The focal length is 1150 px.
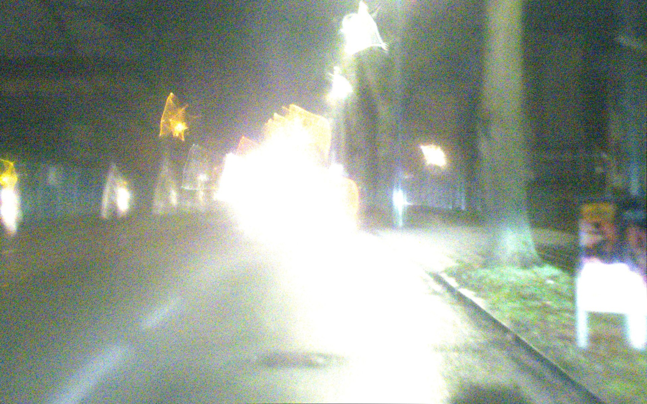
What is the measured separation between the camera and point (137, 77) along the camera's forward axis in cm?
4528

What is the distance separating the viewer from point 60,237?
3544 cm

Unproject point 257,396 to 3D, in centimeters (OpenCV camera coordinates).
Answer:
(-45, 139, 811)

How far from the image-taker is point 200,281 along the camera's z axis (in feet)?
53.6

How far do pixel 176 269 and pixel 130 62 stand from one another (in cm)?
2706

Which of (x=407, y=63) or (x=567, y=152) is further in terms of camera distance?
(x=567, y=152)

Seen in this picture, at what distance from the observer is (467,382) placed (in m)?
8.60

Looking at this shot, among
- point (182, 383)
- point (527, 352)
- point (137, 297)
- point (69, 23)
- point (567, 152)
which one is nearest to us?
point (182, 383)

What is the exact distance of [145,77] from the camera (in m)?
44.7

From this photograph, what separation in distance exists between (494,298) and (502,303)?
390mm

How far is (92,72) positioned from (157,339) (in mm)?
34380

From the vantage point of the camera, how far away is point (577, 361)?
9.00 meters

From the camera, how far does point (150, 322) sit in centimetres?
1214

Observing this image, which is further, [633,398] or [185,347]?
[185,347]

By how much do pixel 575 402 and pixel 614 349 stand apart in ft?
5.41

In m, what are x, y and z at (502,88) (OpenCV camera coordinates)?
(2.37, -1.42, 15.04)

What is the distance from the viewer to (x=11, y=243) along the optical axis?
35.2 m

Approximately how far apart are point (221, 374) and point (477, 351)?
94.1 inches

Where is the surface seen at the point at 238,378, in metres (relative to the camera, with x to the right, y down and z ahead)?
(-0.62, 1.36, 8.71)

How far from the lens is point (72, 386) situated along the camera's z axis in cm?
840

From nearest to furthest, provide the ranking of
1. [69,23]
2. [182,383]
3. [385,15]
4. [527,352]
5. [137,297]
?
1. [182,383]
2. [527,352]
3. [137,297]
4. [385,15]
5. [69,23]

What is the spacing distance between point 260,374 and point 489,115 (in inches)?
286

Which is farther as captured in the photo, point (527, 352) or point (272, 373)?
point (527, 352)
